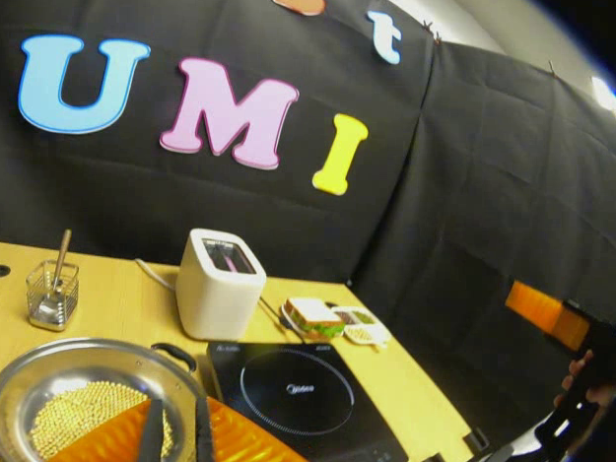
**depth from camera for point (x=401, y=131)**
About 45.8 inches from the camera.

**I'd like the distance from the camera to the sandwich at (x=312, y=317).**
About 26.0 inches.

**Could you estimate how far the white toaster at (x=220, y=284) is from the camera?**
Depth: 19.8 inches.

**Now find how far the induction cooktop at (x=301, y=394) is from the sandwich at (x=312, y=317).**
About 9.6 inches.

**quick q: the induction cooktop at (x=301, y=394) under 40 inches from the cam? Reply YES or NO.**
YES

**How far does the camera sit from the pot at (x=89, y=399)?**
That's 11.4 inches.

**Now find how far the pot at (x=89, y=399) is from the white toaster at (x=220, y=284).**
It comes to 11.7 inches.

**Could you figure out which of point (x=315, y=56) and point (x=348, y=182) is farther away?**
Point (x=348, y=182) is further away.

